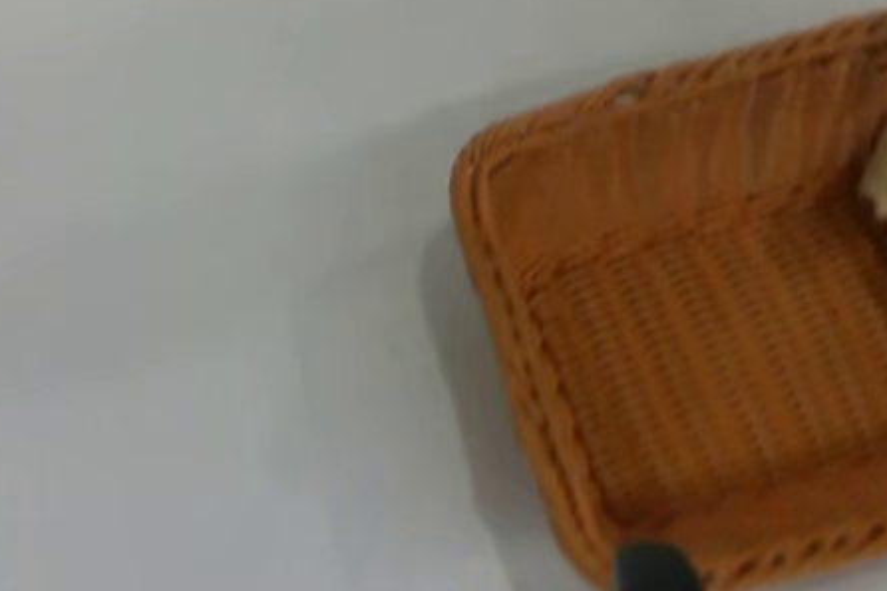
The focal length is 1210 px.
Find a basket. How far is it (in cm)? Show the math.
Position in the image: (740, 385)
Edges: (752, 46), (885, 552)
Apparent span = sqrt((885 - 752)^2 + (552 - 46)^2) = 523 px
Physical span ≈ 20.8 cm
Distance from the camera = focal length * physical span / apparent span = 1210 * 20.8 / 523 = 48.1 cm
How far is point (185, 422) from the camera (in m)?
0.518
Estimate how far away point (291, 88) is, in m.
0.579
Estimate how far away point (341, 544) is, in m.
0.504
